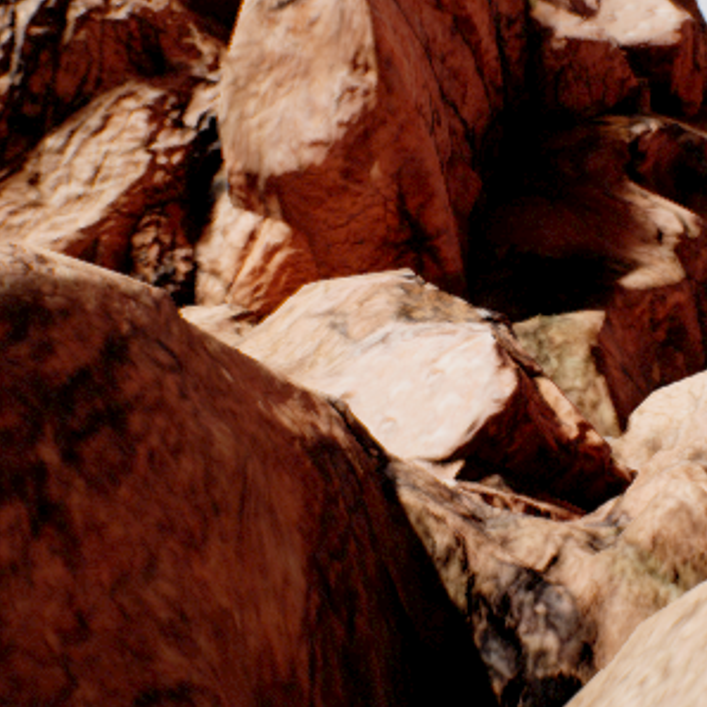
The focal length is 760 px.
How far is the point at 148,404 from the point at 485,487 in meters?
11.3

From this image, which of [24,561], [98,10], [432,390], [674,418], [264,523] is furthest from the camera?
[98,10]

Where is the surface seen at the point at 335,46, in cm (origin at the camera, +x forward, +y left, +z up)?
(2565, 46, 1037)

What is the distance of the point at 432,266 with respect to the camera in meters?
25.4

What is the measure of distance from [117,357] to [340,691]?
1475mm

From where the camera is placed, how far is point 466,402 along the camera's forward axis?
14715 mm

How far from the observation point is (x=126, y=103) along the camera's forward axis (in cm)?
3283

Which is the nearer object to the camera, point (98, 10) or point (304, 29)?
point (304, 29)

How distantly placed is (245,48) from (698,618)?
29731 millimetres

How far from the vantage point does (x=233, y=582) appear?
254 cm

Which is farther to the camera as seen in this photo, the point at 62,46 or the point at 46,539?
the point at 62,46

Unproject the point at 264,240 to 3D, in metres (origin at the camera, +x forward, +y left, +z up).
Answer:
(28.33, 3.00, 4.13)

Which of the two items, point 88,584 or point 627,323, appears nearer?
point 88,584

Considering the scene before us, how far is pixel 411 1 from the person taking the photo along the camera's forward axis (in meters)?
29.1

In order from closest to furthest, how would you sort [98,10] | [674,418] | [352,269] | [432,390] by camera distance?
[432,390] < [674,418] < [352,269] < [98,10]

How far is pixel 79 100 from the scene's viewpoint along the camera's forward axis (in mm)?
33818

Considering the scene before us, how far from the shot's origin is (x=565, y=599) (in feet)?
13.0

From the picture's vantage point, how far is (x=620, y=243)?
2907 centimetres

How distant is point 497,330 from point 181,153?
18.8 m

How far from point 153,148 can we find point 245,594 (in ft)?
103

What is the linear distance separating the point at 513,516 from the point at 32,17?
35340 mm

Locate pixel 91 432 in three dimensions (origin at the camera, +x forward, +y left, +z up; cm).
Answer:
(229, 70, -21)

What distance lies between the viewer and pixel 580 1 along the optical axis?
129 ft
